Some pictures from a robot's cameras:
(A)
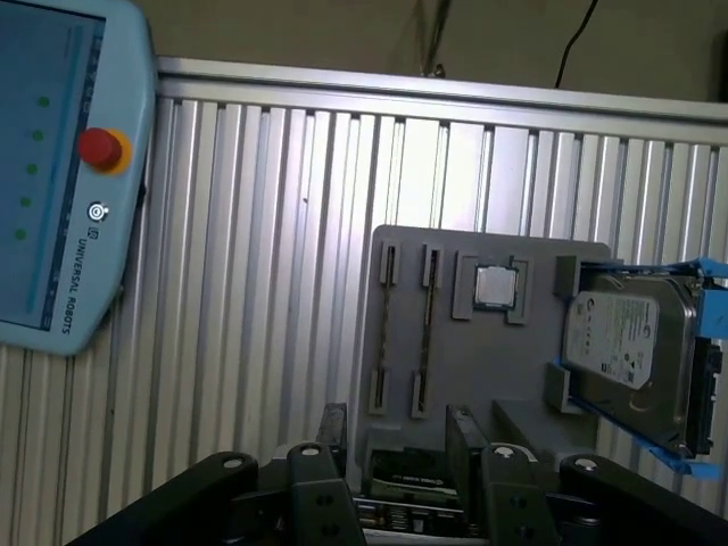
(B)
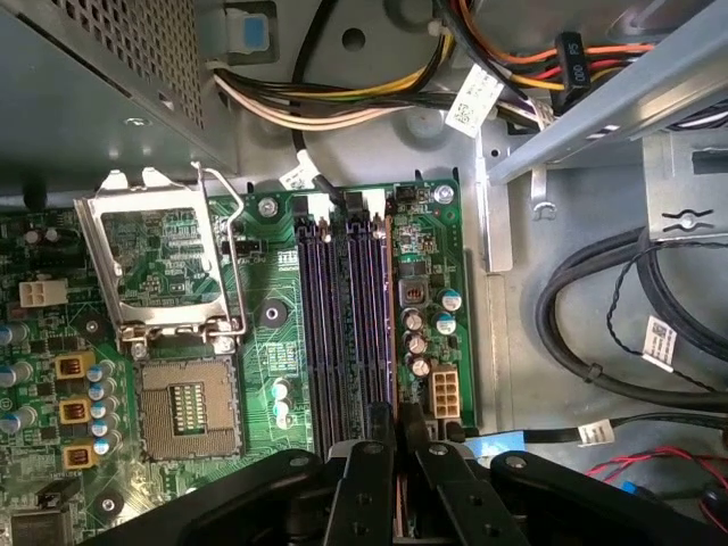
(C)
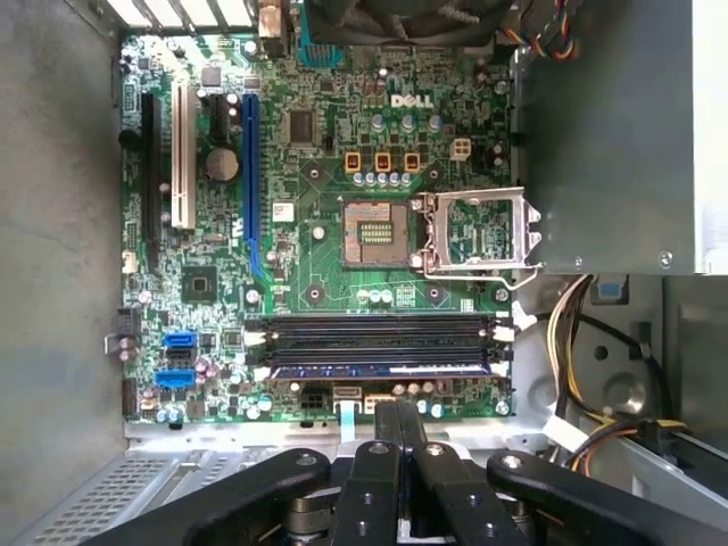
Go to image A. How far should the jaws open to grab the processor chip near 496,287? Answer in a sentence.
Side to side, the width of the processor chip near 496,287 is about 3.3 cm.
